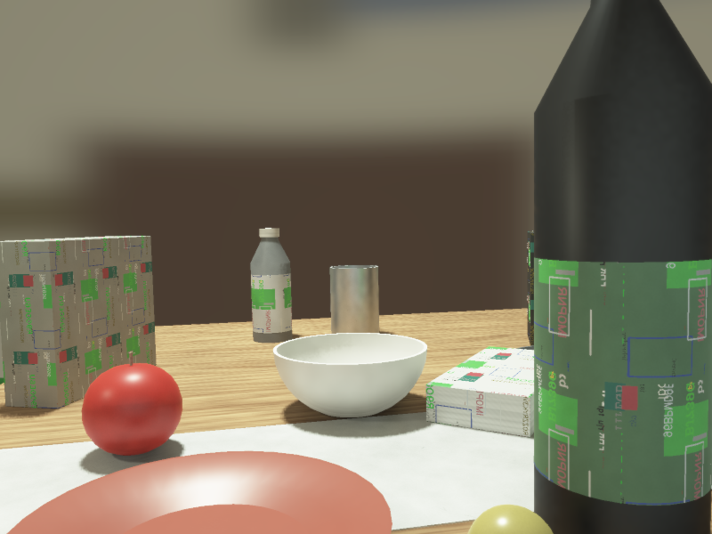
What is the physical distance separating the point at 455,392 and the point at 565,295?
9.44 inches

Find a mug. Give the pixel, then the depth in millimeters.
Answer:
(354, 299), 903 millimeters

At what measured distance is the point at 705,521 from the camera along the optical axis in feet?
0.98

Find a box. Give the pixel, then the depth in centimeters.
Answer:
(486, 392), 50.8 centimeters

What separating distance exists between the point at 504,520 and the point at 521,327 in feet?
2.48

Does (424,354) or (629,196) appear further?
(424,354)

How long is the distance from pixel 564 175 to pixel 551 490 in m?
0.16

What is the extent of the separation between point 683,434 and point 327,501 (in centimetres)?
19.6

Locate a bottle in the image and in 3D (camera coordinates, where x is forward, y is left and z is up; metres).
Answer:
[271,290], at (0.906, 0.126, -0.035)

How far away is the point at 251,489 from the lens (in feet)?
1.27

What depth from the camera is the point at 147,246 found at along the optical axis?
76.0 centimetres

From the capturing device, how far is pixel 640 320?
0.28 m

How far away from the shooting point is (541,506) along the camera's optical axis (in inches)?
12.87

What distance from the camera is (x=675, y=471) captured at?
28.8cm

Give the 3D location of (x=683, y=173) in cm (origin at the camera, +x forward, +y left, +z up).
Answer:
(27.8, -14.9, 4.2)

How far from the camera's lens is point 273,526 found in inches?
13.73

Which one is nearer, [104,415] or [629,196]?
[629,196]

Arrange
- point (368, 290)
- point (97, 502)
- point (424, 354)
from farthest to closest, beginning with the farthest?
point (368, 290), point (424, 354), point (97, 502)

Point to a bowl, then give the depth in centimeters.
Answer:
[351,381], 51.1 centimeters

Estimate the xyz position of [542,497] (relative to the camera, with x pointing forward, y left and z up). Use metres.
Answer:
(0.326, -0.099, -0.123)

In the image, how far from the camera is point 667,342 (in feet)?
0.93
